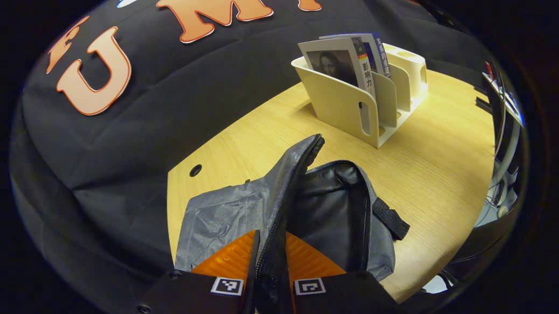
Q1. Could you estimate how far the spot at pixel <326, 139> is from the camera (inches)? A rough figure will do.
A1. The spot at pixel <326, 139> sits about 16 inches away.

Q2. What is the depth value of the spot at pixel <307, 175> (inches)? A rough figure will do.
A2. The depth is 12 inches.

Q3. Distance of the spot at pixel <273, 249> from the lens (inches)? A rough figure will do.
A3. I'd say 4 inches.

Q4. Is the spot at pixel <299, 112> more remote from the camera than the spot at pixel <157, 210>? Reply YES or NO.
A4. NO

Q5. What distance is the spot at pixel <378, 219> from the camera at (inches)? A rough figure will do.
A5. Close to 8 inches.

